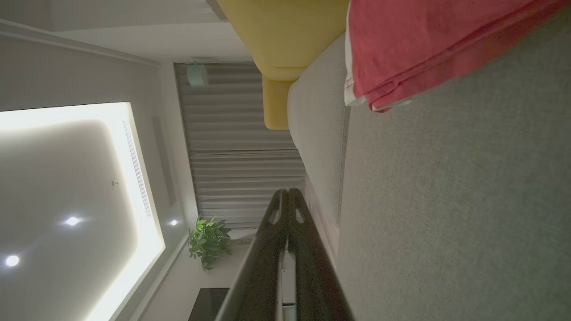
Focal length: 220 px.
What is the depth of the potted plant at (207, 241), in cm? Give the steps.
True span ≈ 68.0 cm
Endpoints: (190, 255), (225, 227)
Span in pixels = √((225 - 190)² + (255 - 227)²) = 45 px
Distance from the camera = focal length · true span / span in pixels = 220 · 68.0 / 45 = 332.4 cm
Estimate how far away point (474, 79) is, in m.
0.129
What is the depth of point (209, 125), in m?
3.644
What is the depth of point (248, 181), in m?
4.034
